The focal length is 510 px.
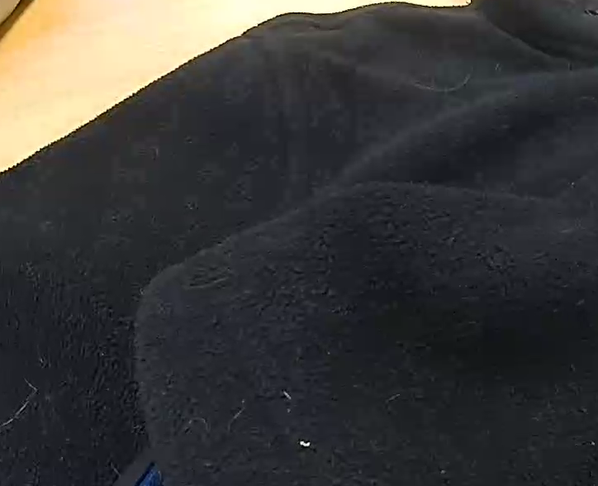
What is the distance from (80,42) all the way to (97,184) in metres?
0.19

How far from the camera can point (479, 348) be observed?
0.366ft

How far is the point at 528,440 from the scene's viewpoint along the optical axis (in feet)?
0.33

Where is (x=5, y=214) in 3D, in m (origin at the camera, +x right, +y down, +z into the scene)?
(-0.121, -0.014, 0.184)

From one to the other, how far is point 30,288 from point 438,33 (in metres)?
0.20

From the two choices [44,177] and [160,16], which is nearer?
[44,177]

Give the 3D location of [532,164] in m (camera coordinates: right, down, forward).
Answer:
(0.077, -0.028, 0.158)

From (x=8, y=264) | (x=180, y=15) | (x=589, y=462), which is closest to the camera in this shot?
(x=589, y=462)

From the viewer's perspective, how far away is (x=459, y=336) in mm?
113

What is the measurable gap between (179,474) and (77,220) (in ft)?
0.36

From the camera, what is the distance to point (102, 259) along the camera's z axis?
16.1 cm

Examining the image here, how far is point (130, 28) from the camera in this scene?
1.030 ft

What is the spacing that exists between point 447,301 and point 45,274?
12.9 cm

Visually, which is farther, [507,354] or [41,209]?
[41,209]

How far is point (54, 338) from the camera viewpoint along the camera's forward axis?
5.80 inches

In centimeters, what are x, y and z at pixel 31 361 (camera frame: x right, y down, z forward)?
(-8.7, 3.4, 14.4)

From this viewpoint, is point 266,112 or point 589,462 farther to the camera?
point 266,112

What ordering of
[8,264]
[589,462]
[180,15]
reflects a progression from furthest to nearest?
[180,15] → [8,264] → [589,462]

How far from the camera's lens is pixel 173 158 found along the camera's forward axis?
185mm

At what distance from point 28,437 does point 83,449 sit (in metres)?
0.02

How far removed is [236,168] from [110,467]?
10.6cm

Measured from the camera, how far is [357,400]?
0.11 m

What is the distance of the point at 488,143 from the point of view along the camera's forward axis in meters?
0.16
